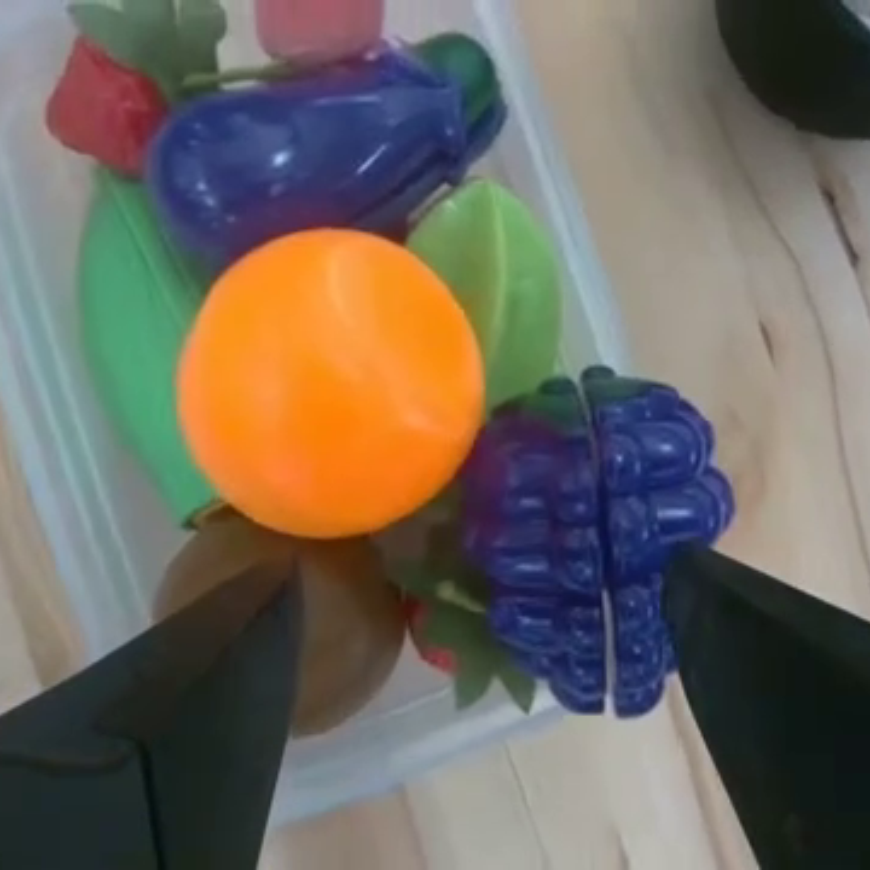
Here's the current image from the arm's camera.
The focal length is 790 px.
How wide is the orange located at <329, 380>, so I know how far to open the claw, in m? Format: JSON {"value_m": 0.051}
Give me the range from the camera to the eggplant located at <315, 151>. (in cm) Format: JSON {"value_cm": 13.8}
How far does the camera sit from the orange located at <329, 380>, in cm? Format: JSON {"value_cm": 11.8}
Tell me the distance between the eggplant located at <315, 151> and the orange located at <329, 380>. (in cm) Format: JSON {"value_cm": 4.7}
